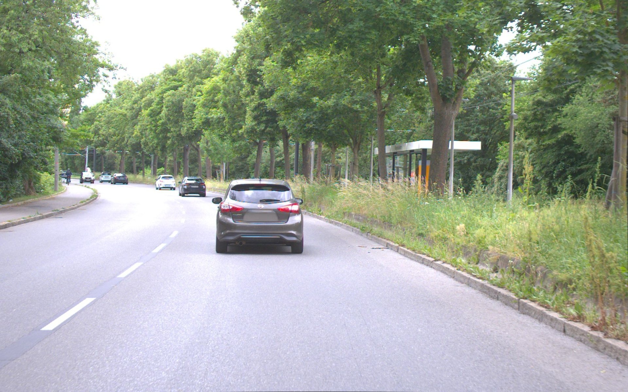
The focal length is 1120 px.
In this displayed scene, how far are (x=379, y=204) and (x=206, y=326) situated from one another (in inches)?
933

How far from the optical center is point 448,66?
1296 inches

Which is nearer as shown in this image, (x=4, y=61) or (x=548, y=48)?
(x=548, y=48)

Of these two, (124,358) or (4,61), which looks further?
(4,61)

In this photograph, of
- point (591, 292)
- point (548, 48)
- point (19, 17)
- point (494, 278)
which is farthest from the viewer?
point (19, 17)

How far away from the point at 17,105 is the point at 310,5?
17436 millimetres

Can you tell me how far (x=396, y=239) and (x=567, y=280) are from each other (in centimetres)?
1362

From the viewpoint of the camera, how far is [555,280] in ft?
43.7

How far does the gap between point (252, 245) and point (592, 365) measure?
12.8m

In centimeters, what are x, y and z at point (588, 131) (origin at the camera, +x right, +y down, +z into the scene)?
(1478, -321, 5985)

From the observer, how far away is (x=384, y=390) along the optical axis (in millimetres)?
8147

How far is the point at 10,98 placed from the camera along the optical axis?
1601 inches

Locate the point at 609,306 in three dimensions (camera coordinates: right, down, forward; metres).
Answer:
(2.72, 1.05, 10.24)

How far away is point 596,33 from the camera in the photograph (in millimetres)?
13192

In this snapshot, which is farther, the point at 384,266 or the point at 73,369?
the point at 384,266

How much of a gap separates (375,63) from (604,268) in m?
23.1

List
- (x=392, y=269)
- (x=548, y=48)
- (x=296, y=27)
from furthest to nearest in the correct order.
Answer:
1. (x=296, y=27)
2. (x=392, y=269)
3. (x=548, y=48)

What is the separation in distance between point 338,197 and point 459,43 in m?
14.2

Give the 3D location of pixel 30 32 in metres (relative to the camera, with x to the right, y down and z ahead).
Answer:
(-10.64, -5.97, 42.32)

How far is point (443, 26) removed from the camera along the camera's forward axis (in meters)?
26.2

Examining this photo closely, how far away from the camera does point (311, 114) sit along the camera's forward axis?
45.4 metres

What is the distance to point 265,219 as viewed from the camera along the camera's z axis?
21625mm

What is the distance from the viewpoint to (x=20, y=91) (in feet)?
149
